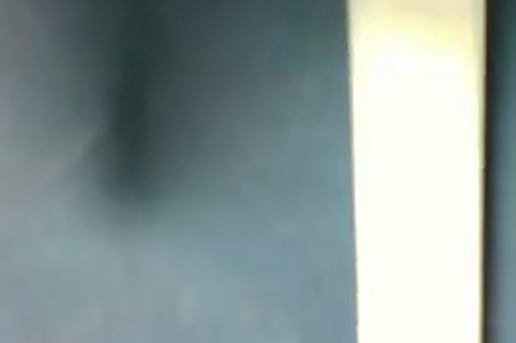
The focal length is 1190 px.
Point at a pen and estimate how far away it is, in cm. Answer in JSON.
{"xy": [416, 191], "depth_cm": 14.7}
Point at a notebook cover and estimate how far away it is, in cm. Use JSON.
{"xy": [65, 91], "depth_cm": 14.9}
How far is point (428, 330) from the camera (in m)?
0.155
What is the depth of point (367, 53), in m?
0.139
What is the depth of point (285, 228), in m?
0.157
